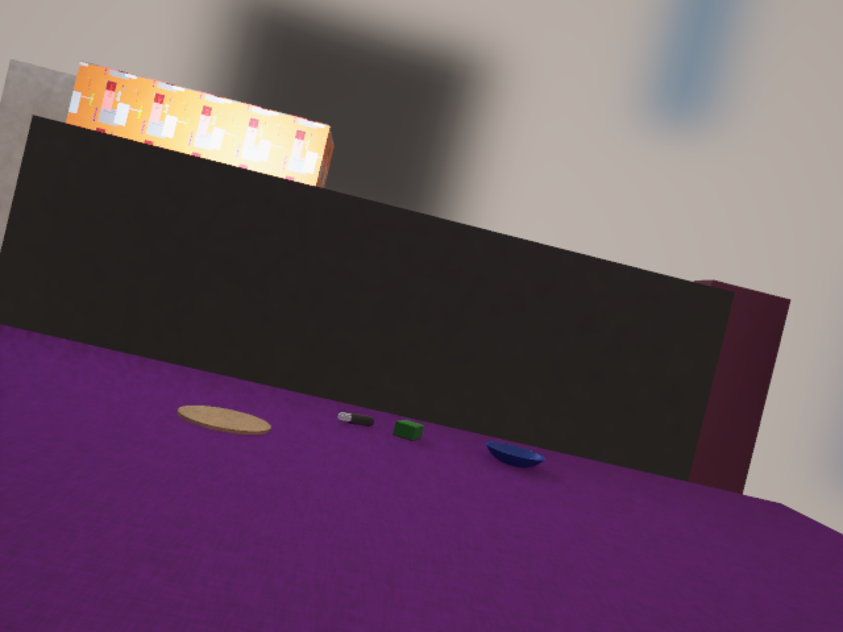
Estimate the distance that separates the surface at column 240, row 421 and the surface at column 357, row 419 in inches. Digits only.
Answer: 8.1
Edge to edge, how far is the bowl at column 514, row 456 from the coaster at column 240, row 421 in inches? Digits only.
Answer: 11.7
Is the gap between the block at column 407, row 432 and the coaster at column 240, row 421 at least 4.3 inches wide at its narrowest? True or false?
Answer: True
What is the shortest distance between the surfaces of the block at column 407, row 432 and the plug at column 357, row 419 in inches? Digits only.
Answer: 1.3
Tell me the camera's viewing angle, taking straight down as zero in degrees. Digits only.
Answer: 89
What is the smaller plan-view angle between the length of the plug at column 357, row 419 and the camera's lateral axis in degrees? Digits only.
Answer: 25
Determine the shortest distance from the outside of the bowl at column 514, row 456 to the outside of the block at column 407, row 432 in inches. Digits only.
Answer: 3.4
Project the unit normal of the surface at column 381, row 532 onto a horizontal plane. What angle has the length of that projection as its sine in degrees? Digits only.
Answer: 0
